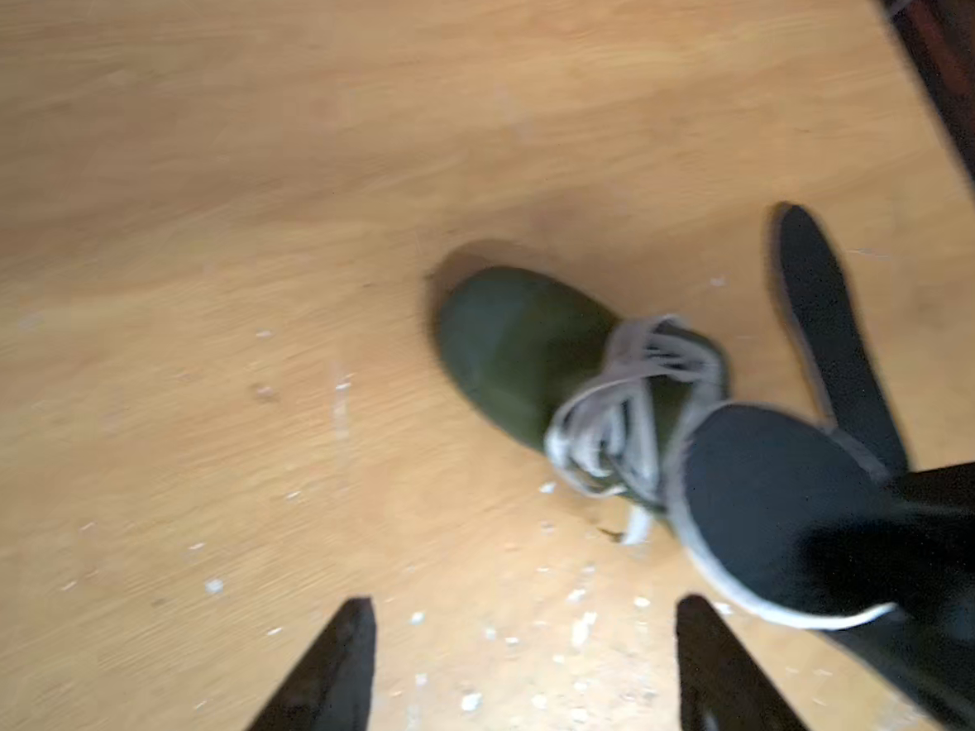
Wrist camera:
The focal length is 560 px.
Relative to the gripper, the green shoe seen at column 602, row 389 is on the right.
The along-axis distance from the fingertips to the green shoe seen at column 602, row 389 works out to 18.3 centimetres.
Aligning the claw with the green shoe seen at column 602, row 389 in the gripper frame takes 4.9 centimetres to the right and 8.3 centimetres down.
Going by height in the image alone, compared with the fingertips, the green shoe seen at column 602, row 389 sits higher.
